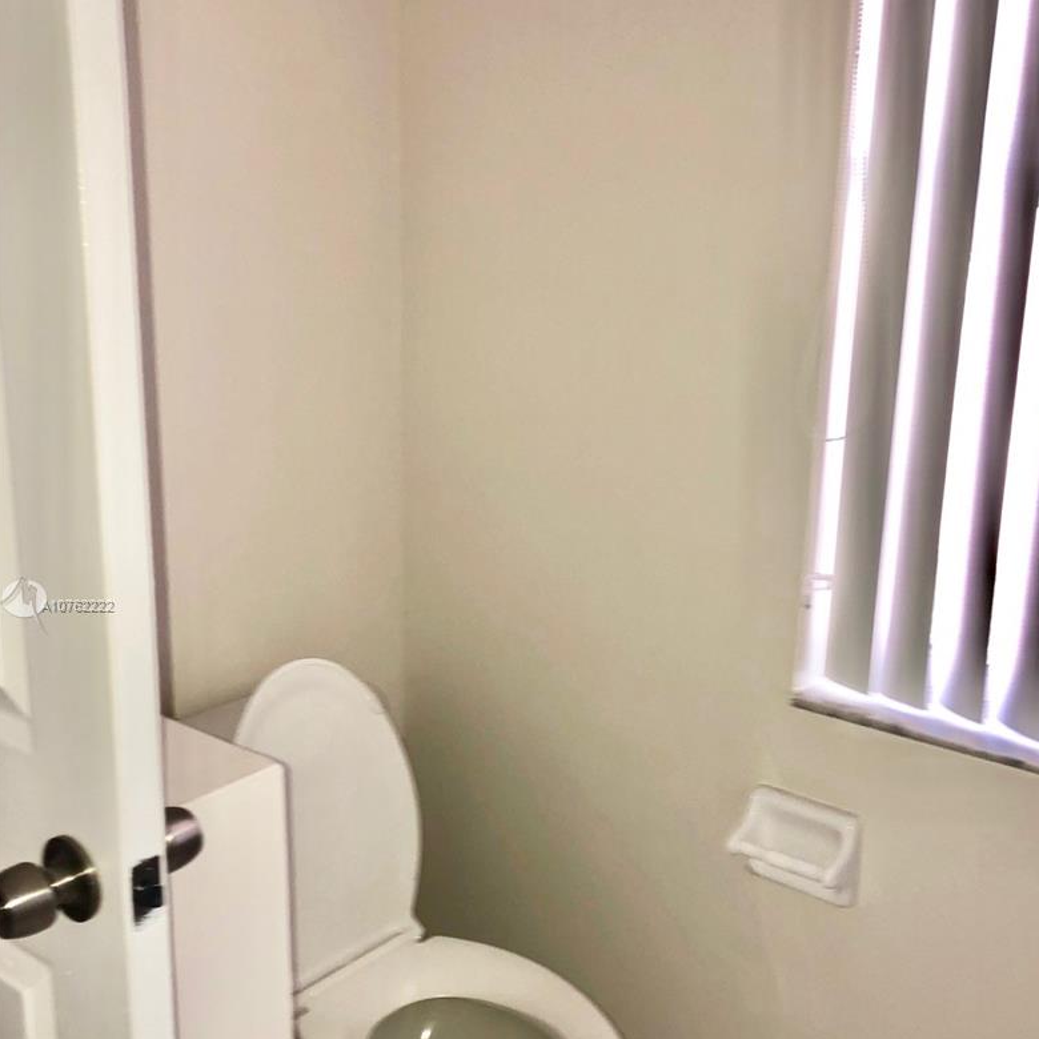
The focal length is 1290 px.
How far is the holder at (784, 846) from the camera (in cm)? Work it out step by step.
Endpoints: (729, 835), (858, 883)
Actual size ≈ 18.8 cm
Size in the image = √((858 − 729)² + (883 − 835)²) = 138 px
Depth = focal length × actual size / size in the image = 1290 × 18.8 / 138 = 175.7 cm
